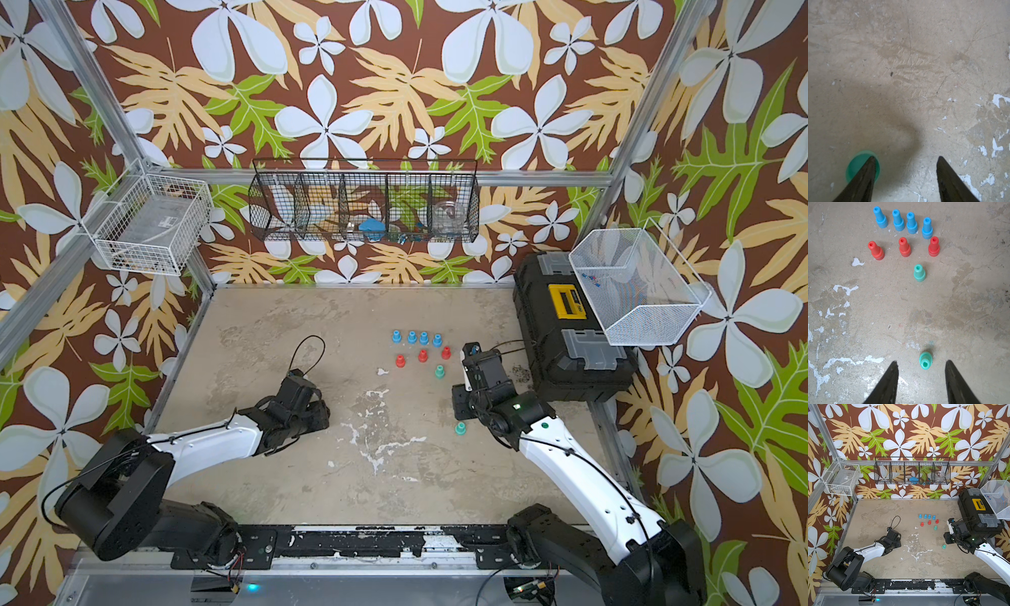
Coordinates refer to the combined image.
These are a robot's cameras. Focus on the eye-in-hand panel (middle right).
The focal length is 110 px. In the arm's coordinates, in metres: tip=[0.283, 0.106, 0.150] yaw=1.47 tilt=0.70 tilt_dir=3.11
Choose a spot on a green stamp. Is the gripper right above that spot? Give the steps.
Green stamp: pixel (925, 360)
Spot straight below the gripper: (925, 346)
Offset right in the picture: about 0.001 m
Offset up in the picture: about -0.017 m
Picture right, in the arm's axes = (cos(yaw), sin(yaw)) = (cos(1.47), sin(1.47)) = (0.101, 0.995)
Picture up, in the arm's axes = (-sin(yaw), cos(yaw)) = (-0.995, 0.101)
Move = offset right * picture right + offset up * picture up = 0.001 * (0.101, 0.995) + (-0.017) * (-0.995, 0.101) = (0.017, -0.001) m
New position = tip + move = (0.283, 0.106) + (0.017, -0.001) = (0.300, 0.105) m
Distance to move = sqrt(0.017^2 + (-0.001)^2) = 0.017 m
Lined up (within 0.02 m)? 0.017 < 0.02, so yes
